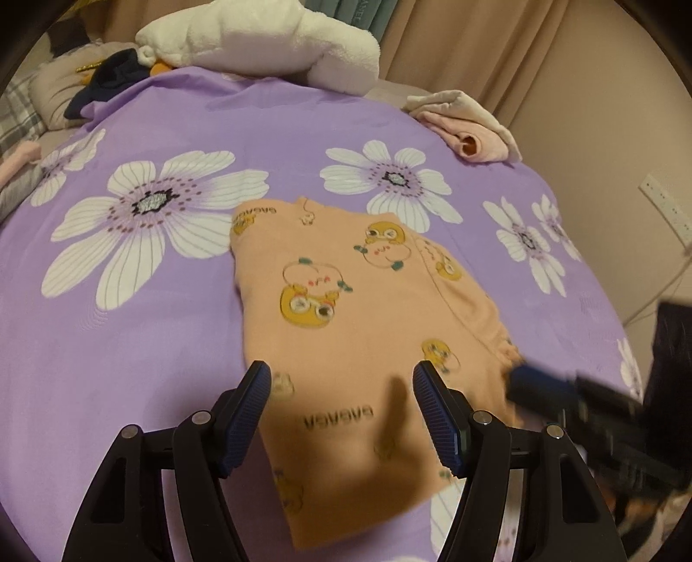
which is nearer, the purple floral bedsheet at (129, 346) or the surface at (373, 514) The surface at (373, 514).
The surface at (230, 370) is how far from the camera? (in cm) About 14.3 cm.
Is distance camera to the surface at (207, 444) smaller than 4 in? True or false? True.
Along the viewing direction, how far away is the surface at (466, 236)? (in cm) About 33.9 cm.
